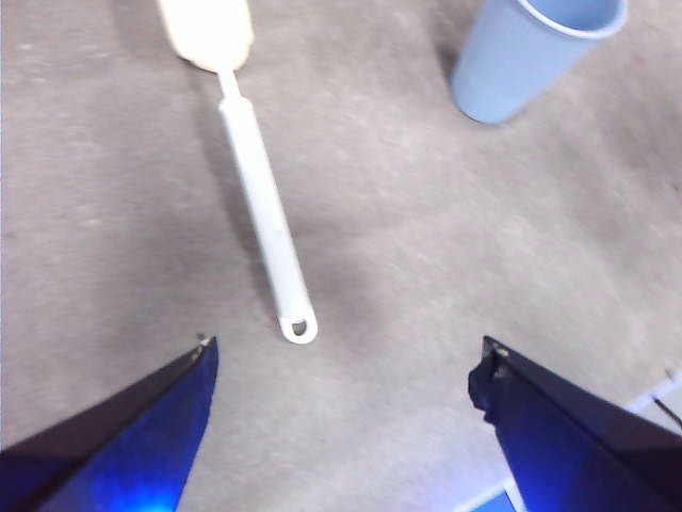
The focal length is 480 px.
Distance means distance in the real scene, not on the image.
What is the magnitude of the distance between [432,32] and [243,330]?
0.29 metres

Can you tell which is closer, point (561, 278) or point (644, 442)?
point (644, 442)

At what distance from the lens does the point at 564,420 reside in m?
0.07

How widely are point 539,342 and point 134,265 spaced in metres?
0.26

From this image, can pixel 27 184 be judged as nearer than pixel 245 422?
No

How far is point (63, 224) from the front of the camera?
0.945ft

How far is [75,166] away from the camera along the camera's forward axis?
0.990ft

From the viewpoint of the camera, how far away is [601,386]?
1.070 feet

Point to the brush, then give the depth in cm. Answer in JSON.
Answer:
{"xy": [263, 208], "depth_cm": 30.0}

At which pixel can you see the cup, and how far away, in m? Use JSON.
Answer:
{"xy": [532, 54], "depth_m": 0.305}

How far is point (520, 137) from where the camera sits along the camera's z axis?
387mm

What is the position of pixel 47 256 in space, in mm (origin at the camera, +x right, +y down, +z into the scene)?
(-173, 0, 280)

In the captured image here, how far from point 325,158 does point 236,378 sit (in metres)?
0.16

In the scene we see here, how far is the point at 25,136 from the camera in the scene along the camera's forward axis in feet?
0.99

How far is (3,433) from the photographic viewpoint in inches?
9.66

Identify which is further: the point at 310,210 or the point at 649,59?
the point at 649,59

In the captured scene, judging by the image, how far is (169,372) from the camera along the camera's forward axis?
0.291 feet

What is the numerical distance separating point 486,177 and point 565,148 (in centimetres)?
8.0

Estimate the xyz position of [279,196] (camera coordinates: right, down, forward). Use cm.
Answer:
(-4.6, -4.0, 32.4)
